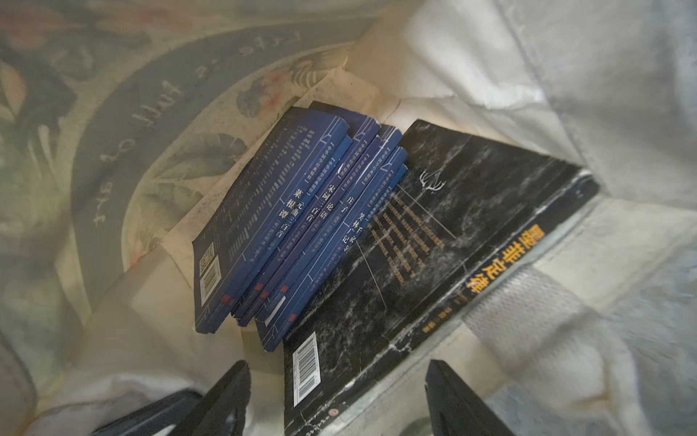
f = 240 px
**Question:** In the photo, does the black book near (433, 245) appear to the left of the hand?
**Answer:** no

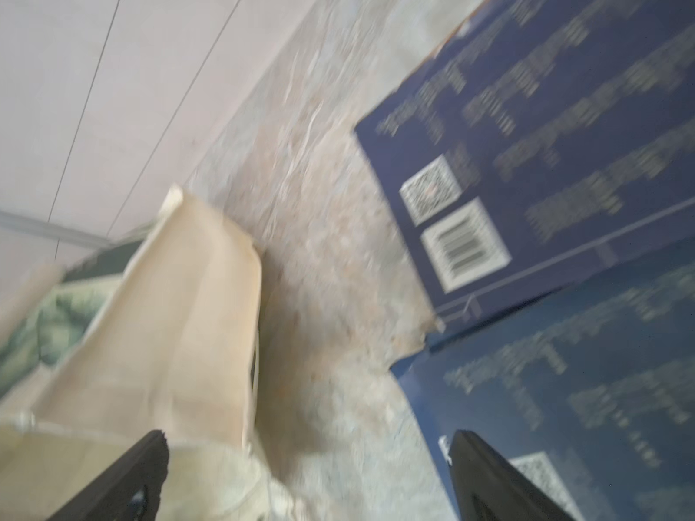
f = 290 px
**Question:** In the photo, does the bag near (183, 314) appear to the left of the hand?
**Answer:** yes

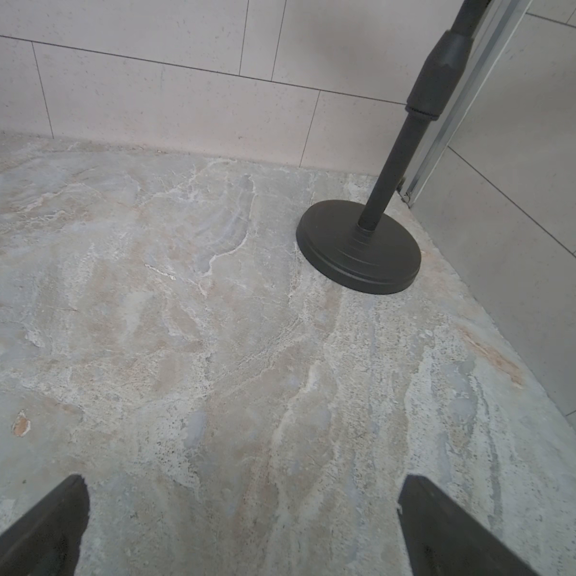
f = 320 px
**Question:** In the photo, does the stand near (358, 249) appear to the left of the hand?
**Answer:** no

